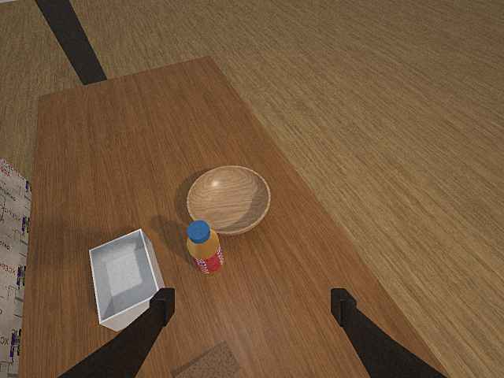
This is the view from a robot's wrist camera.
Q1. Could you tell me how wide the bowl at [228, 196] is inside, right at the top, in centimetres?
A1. 15

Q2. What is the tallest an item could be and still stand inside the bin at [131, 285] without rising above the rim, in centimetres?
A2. 5

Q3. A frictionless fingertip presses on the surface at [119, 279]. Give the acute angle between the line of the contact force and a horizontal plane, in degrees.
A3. 90

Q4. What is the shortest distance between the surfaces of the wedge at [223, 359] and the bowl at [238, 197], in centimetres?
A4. 15

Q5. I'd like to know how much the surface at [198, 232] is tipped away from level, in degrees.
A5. 0

